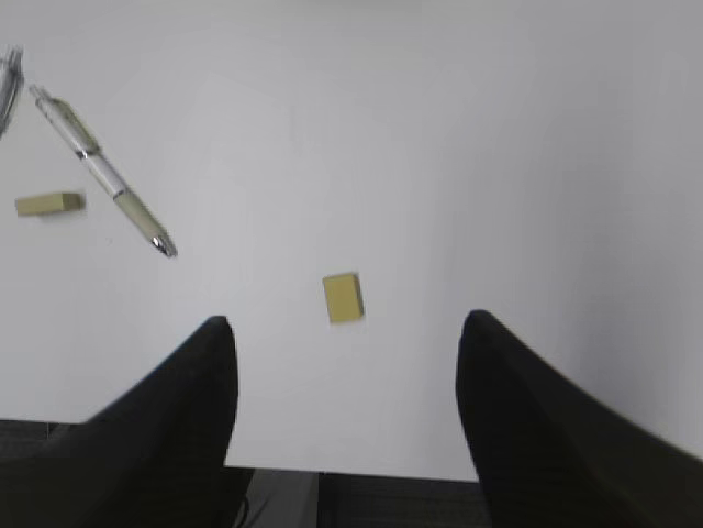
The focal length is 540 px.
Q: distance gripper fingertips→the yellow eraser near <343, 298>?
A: 23.9 centimeters.
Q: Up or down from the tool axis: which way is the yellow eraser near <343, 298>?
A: Down.
